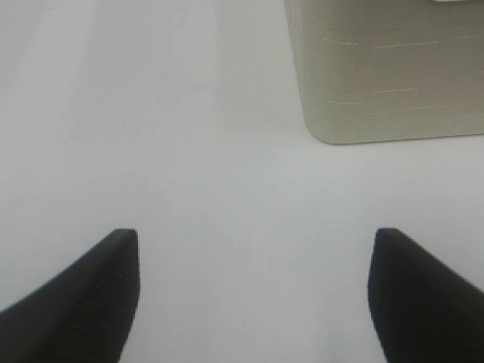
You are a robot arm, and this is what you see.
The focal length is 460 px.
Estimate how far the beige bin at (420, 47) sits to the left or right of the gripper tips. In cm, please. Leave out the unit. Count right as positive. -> 13.0
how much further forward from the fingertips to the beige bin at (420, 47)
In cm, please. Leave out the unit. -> 24.8
